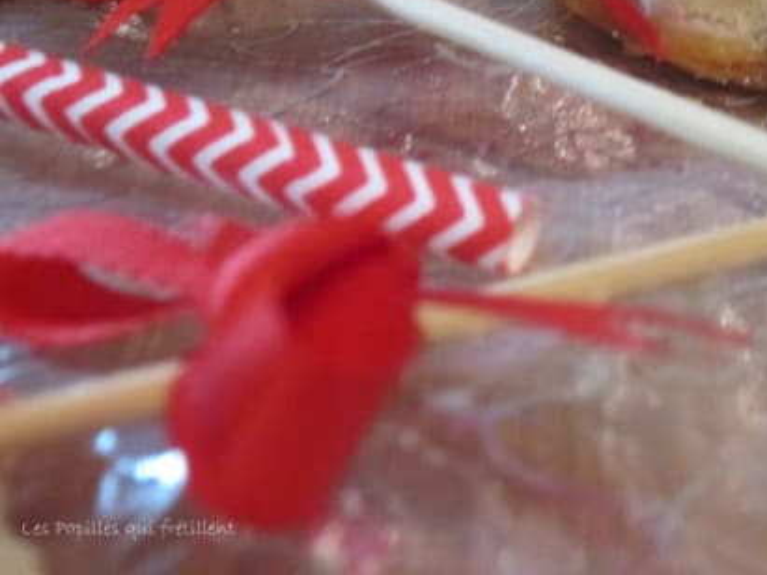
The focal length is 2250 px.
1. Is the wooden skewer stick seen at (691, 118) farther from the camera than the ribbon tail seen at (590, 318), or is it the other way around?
wooden skewer stick
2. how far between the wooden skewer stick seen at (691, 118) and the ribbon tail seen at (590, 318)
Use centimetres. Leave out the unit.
3.8
